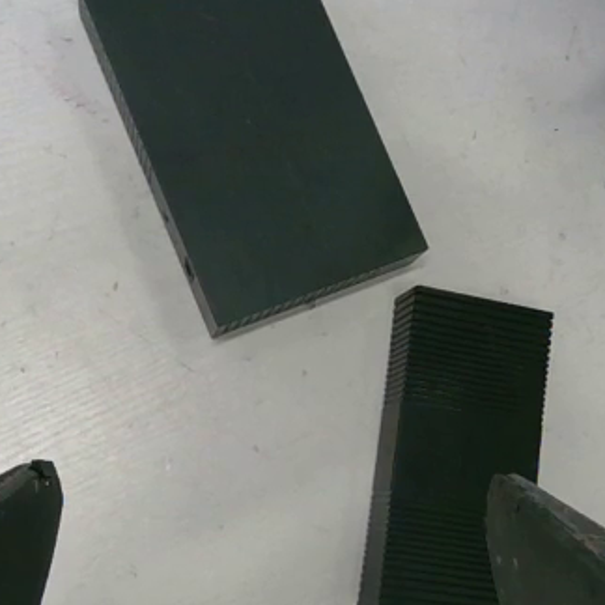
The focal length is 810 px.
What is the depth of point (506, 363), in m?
0.35
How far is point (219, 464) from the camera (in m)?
0.35
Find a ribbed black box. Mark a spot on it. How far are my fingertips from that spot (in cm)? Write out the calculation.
Where the fingertips would meet: pixel (268, 487), depth ~ 14.9 cm
Ribbed black box: pixel (467, 346), depth ~ 34.8 cm
Ahead = object depth - fingertip depth = 34.8 - 14.9 = 19.9 cm
Right of the fingertips ~ 7.9 cm
Down from the fingertips ~ -3.8 cm
Total distance = sqrt(ahead**2 + right**2 + down**2) = sqrt(19.9**2 + 7.9**2 + (-3.8)**2) = 21.7 cm
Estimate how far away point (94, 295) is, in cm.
34.5
